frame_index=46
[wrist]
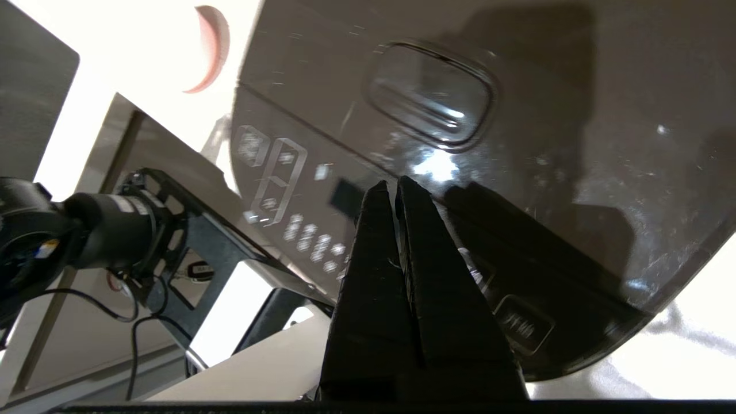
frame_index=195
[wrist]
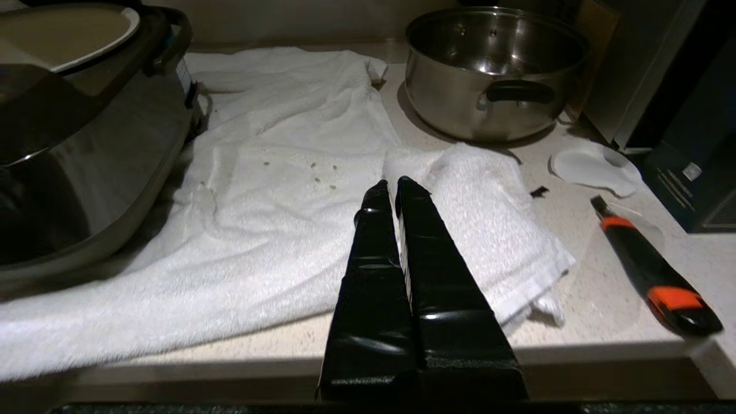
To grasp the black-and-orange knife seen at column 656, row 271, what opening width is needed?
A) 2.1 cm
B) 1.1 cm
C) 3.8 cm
C) 3.8 cm
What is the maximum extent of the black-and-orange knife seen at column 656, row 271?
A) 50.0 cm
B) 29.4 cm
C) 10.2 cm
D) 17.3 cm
D) 17.3 cm
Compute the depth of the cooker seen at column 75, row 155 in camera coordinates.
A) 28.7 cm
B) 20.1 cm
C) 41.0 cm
A) 28.7 cm
